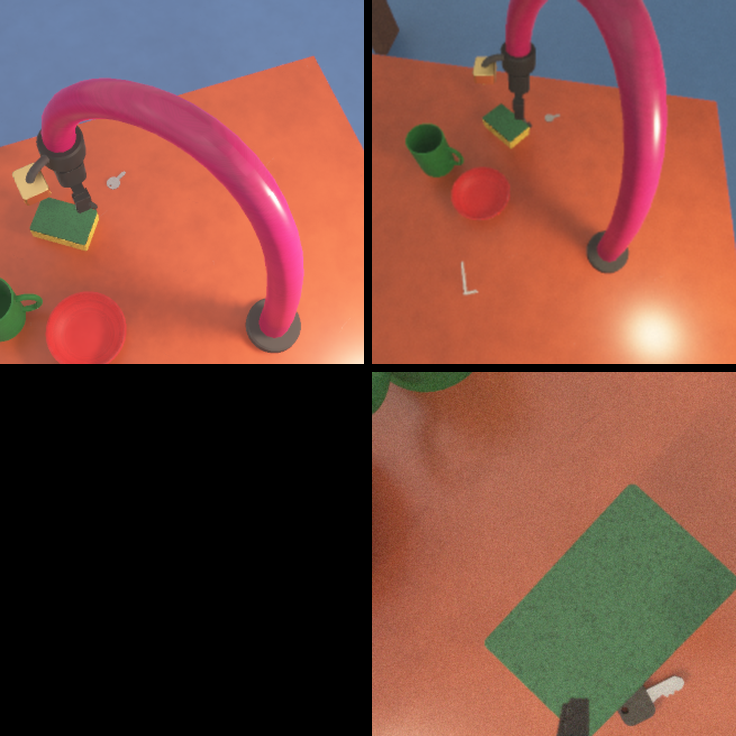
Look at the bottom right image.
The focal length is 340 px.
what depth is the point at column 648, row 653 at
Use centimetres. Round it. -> 15 centimetres.
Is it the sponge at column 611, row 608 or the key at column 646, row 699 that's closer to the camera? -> The sponge.
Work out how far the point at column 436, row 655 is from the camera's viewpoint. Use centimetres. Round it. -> 20 centimetres.
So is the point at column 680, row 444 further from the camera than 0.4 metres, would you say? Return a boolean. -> False
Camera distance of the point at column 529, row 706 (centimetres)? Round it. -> 19 centimetres.
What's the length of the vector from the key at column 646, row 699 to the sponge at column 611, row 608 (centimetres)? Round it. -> 7 centimetres.
